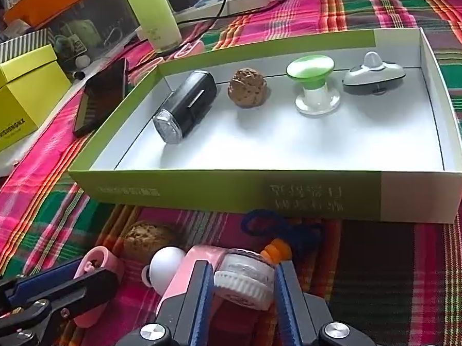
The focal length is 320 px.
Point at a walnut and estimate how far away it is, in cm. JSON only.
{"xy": [249, 87], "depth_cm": 22.2}
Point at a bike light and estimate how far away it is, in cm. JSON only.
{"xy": [186, 106], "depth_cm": 23.4}
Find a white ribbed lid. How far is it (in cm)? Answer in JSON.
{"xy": [245, 281], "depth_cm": 12.0}
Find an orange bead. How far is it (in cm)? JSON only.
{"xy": [276, 251], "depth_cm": 13.4}
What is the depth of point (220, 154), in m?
0.22
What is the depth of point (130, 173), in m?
0.18
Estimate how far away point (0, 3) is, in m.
0.56
